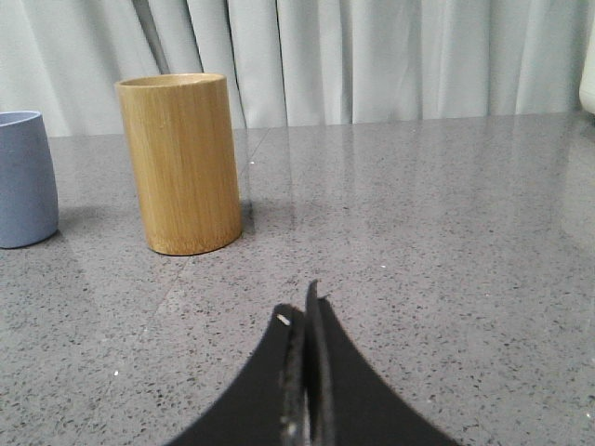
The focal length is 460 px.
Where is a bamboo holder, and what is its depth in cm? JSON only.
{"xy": [174, 113], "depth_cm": 31.8}
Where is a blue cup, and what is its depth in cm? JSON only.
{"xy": [28, 180], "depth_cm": 37.7}
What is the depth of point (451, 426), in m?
0.199
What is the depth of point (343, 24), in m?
0.702
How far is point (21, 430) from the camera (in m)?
0.213
